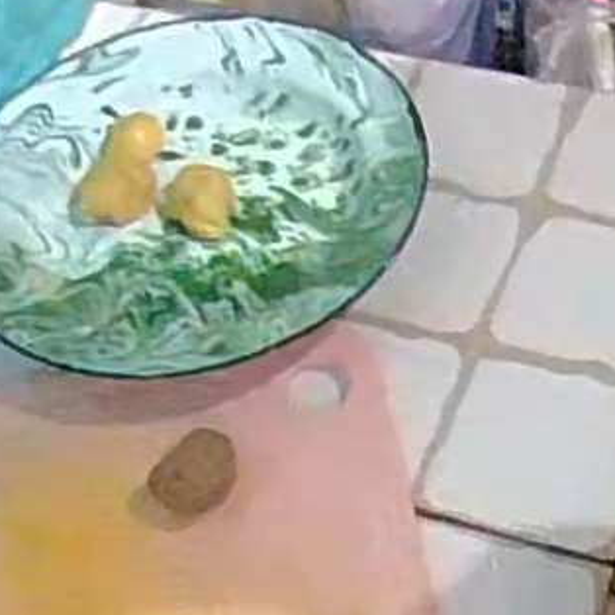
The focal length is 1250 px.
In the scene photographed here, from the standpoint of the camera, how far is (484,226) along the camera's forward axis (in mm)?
562

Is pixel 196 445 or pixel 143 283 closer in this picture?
pixel 196 445

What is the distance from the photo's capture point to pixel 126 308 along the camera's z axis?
56.6 centimetres

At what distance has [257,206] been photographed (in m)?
0.59

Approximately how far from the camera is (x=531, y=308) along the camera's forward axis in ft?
1.75

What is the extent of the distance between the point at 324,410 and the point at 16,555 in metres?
0.13

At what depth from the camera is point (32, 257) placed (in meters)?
0.59

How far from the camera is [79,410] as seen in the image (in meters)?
0.53

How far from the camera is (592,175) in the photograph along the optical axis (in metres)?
0.57

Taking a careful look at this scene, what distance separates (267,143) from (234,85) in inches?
1.27

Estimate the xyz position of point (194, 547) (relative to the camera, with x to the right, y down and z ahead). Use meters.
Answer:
(-0.043, 0.093, 0.483)

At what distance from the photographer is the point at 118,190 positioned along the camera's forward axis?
1.967 feet

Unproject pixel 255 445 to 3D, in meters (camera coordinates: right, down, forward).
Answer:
(-0.021, 0.055, 0.501)

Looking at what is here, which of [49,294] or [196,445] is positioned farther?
[49,294]

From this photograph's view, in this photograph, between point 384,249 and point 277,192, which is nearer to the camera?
point 384,249

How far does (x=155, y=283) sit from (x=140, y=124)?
8.7 cm

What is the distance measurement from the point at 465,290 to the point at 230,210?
0.12 metres

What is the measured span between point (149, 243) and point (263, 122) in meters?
0.09

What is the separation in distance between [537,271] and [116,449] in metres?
0.20

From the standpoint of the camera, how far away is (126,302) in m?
0.57

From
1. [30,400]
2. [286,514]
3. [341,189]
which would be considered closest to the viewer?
[286,514]

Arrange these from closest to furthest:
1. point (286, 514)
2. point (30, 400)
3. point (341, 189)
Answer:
point (286, 514) → point (30, 400) → point (341, 189)

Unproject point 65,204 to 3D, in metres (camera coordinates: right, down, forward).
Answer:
(-0.113, -0.048, 0.610)
